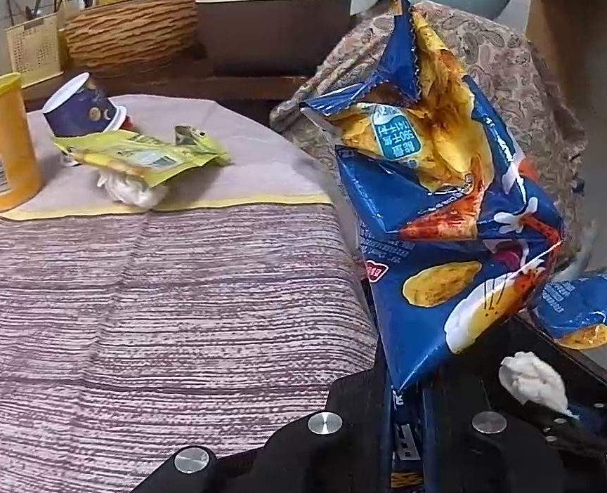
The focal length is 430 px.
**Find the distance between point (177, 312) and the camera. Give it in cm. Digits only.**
22.9

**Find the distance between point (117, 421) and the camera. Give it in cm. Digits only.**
17.4

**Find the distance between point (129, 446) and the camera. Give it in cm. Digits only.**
16.4

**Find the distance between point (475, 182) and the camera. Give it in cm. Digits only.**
9.1

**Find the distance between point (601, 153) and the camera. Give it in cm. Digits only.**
83.6

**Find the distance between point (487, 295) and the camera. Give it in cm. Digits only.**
8.5

